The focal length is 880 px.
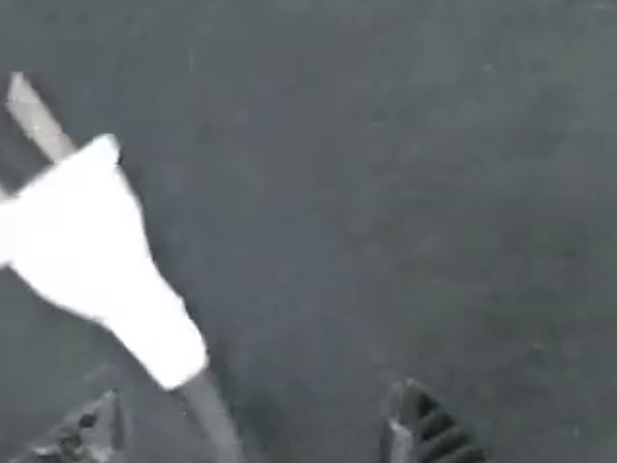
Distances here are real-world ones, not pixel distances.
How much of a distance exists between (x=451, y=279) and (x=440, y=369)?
1.8 centimetres

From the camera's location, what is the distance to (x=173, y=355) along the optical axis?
0.151 m

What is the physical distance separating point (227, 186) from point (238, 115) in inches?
0.47

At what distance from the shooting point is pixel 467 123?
0.150 metres

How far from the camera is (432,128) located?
0.488 ft

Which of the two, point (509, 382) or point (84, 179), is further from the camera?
point (509, 382)

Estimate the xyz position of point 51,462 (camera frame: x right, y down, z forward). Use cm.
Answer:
(-3.3, 3.0, 10.8)

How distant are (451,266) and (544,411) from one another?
0.037 meters

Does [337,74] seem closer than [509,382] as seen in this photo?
Yes

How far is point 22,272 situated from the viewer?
0.470 ft

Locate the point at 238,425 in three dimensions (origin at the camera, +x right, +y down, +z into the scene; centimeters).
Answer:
(-1.3, 3.6, 16.1)

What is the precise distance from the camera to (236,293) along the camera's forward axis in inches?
6.01

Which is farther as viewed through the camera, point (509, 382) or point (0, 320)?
point (509, 382)

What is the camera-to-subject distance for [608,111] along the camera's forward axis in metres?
0.153

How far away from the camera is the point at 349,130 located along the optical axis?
0.146 metres

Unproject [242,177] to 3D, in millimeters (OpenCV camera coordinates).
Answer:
(-11, -9, 146)

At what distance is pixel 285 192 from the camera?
0.148 meters

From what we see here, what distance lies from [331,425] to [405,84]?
6.4cm

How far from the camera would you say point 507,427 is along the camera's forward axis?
6.77 inches

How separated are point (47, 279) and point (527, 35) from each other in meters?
0.086

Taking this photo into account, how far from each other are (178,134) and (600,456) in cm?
10.5
